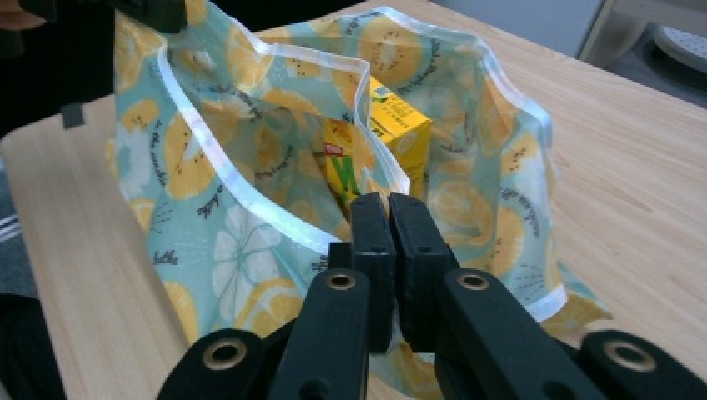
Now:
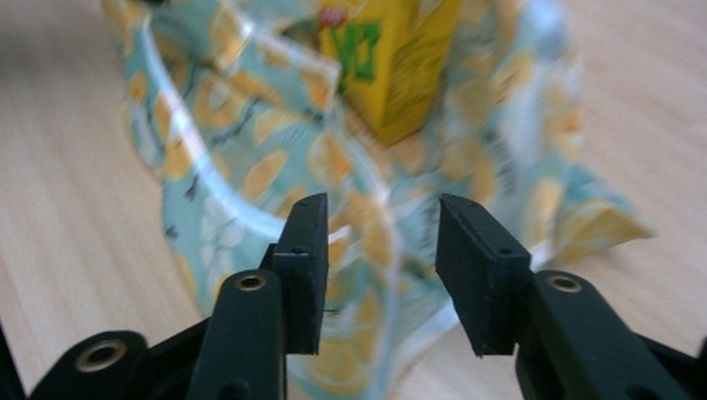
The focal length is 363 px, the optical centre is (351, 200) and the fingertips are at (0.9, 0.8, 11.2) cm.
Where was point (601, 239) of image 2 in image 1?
[570, 320]
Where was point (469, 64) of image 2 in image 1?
[448, 168]
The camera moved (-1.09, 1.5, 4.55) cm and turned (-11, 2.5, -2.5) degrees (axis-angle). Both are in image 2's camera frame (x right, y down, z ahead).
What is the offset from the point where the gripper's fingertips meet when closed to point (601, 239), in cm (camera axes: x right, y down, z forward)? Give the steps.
Same point in image 1: (570, 320)
Lens distortion: small
With the camera's turn undone = (570, 320) rotated by (11, -2.5, 2.5) degrees = (536, 253)
Disparity in x = 536 - 601 = -65 px
Pixels from centre = 536 - 351 = 185 px
Depth = (focal length * move right - pixels from centre * move ahead) / disparity = (363 * (-1.09) - 185 * 4.55) / (-65) = (-395.67 - 841.75) / (-65) = -1237.42 / (-65) = 19.0 cm
Right of the camera ≈ 13.2 cm
Down from the camera ≈ 2.0 cm
From the fingertips = (right, down, depth) - fingertips = (13.2, 2.0, 19.0) - (0.9, 0.8, 11.2) = (12.3, 1.2, 7.8) cm
Between the fingers? no
